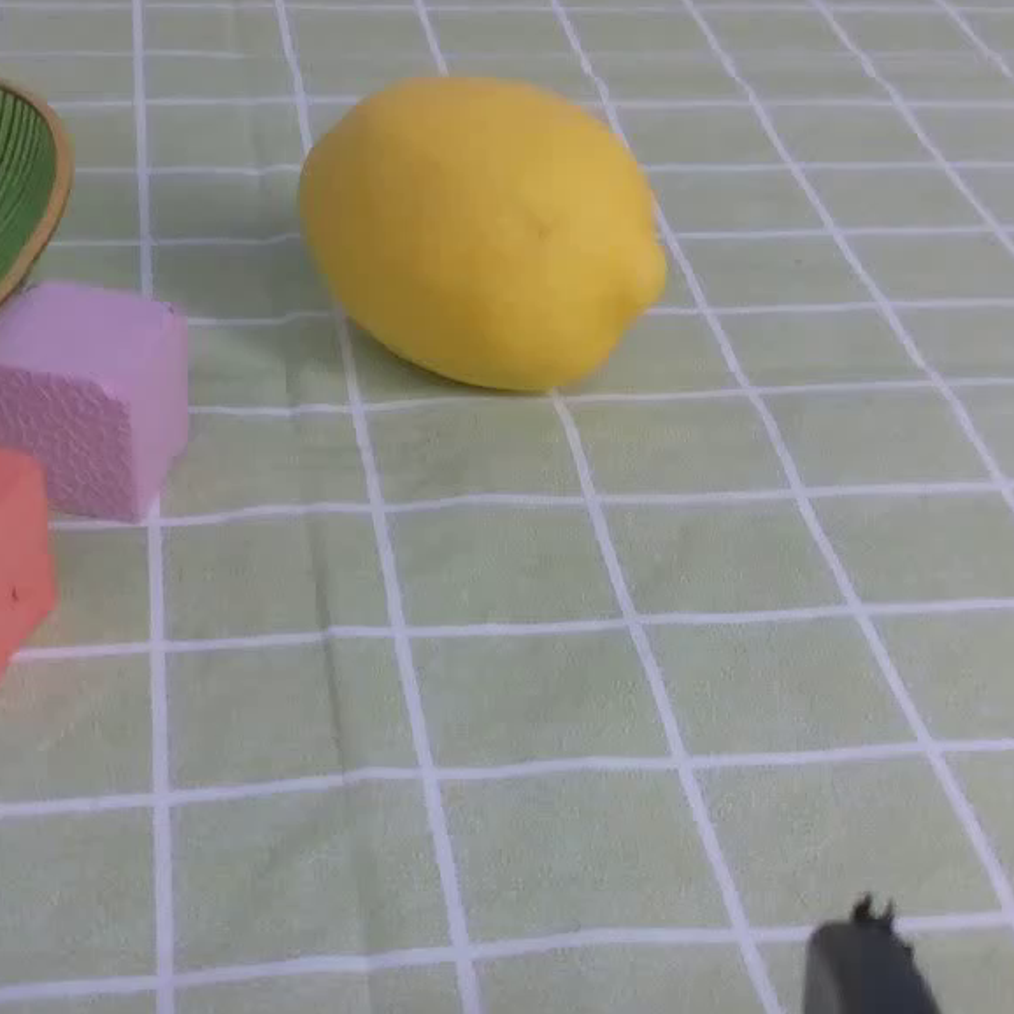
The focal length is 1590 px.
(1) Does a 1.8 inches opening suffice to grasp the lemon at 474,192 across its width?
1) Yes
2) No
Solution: 2
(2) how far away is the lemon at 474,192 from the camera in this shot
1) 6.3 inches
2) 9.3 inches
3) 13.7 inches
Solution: 3
